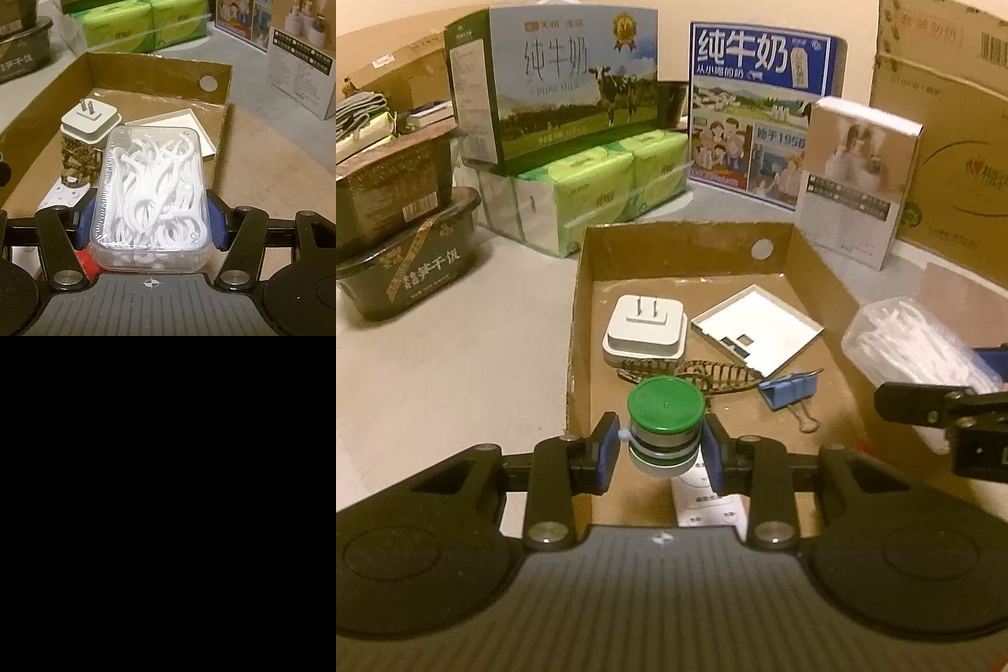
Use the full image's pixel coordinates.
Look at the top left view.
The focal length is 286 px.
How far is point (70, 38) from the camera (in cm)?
53.9
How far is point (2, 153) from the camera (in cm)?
26.8
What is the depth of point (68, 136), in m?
0.33
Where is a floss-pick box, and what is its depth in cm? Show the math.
Pixel: (150, 191)
Endpoints: (97, 197), (206, 201)
Span in the image = sqrt((206 - 97)**2 + (201 - 197)**2) = 109 px
Real span ~ 4.9 cm
Distance = focal length * real span / span in the image = 286 * 4.9 / 109 = 12.9 cm
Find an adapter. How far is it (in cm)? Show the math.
Pixel: (91, 122)
Endpoints: (73, 138), (107, 104)
Span in the image = sqrt((107 - 73)**2 + (138 - 104)**2) = 48 px
Real span ~ 6.0 cm
Distance = focal length * real span / span in the image = 286 * 6.0 / 48 = 35.8 cm
